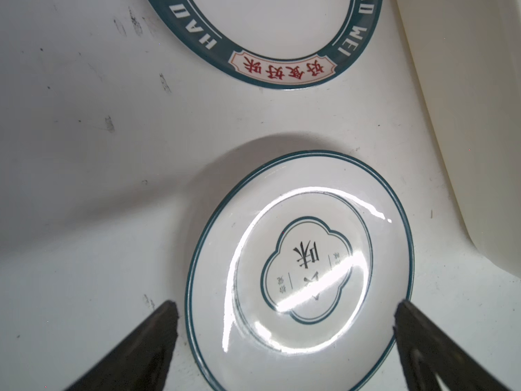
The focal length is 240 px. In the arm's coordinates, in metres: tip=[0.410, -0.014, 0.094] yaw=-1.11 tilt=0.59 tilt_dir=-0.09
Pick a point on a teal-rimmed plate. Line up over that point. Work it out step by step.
Teal-rimmed plate: pixel (299, 277)
Going straight down, the gripper lands at: (247, 257)
Error right in the picture ≈ 0.041 m
Error up in the picture ≈ -0.019 m
Picture right, in the arm's axes = (cos(yaw), sin(yaw)) = (cos(-1.11), sin(-1.11)) = (0.445, -0.896)
Picture up, in the arm's axes = (-sin(yaw), cos(yaw)) = (0.896, 0.445)
Move = error right · picture right + error up · picture up = 0.041 · (0.445, -0.896) + (-0.019) · (0.896, 0.445) = (0.001, -0.045) m
Target = tip + move = (0.410, -0.014) + (0.001, -0.045) = (0.411, -0.059) m
Length of the move = √(0.001² + (-0.045)²) = 0.045 m
Lined up before the move (within 0.02 m)? 0.045 ≥ 0.02, so no
